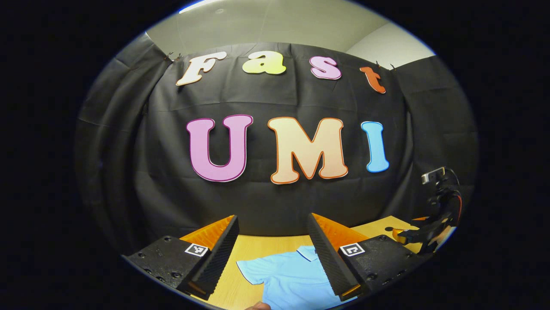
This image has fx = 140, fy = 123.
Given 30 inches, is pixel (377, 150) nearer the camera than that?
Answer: yes
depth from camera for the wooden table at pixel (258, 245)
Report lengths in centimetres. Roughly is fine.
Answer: 46 centimetres
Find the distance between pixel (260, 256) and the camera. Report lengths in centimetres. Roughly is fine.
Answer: 38 centimetres
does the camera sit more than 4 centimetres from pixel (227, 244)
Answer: yes
